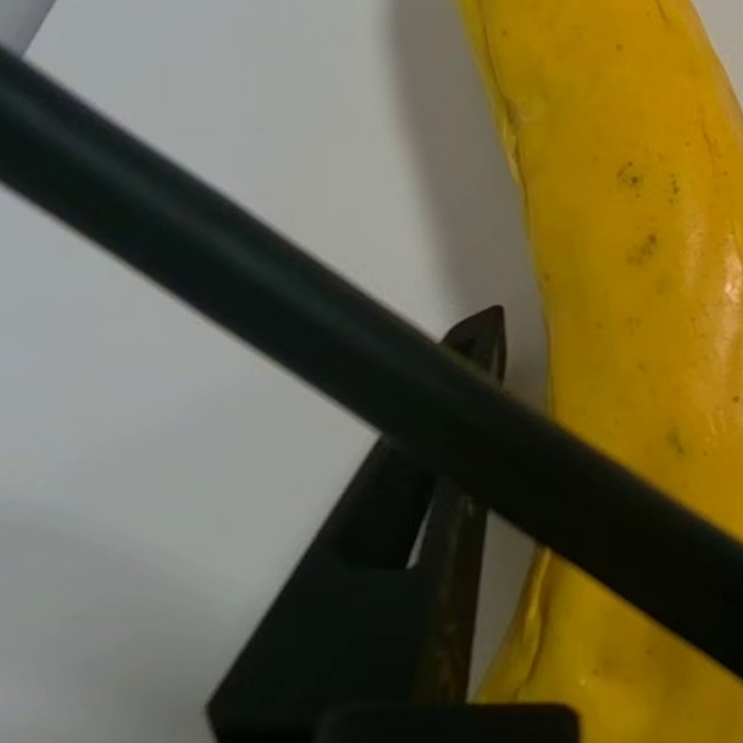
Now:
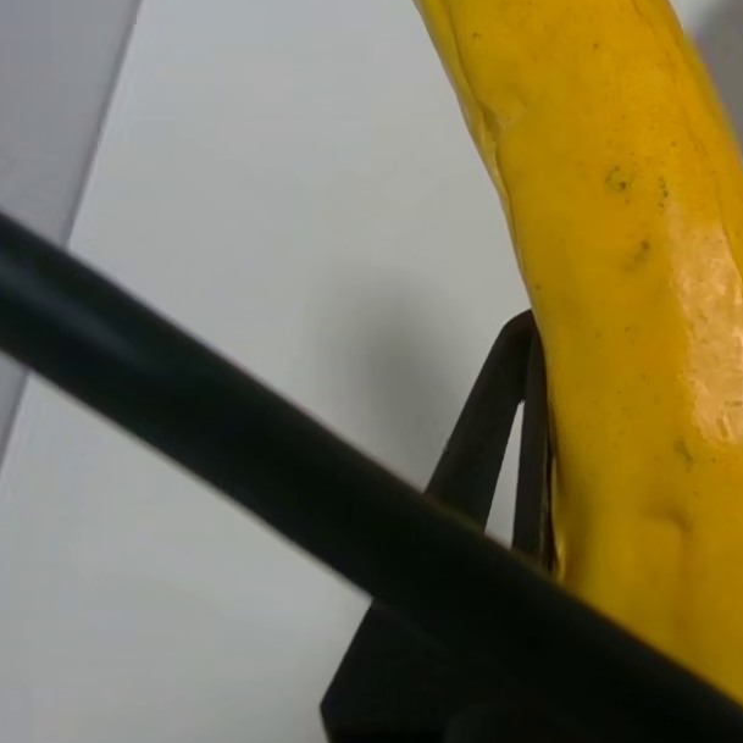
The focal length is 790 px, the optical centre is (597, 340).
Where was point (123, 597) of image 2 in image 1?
[118, 515]
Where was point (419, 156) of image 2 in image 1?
out of view
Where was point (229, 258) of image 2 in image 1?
out of view
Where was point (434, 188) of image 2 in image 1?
out of view
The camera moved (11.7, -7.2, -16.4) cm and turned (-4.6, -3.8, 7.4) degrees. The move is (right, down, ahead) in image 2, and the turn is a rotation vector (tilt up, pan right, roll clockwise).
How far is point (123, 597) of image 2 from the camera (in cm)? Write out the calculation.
Match in image 1: (118, 515)
Lens distortion: small
Without the rotation = (118, 515) rotated by (4.6, 3.8, -7.4) degrees = (215, 498)
Shift in y = 498 - 597 = -99 px
Pixels from centre = 498 - 340 = 158 px
Depth = (focal length × move down - pixels from centre × move ahead) / shift = (790 × (-7.2) - 158 × (-16.4)) / (-99) = (-5688 - (-2591.2)) / (-99) = -3096.8 / (-99) = 31.3 cm
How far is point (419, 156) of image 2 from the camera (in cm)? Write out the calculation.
Match in image 1: out of view, so can't triangulate
Depth ≈ 31.2 cm
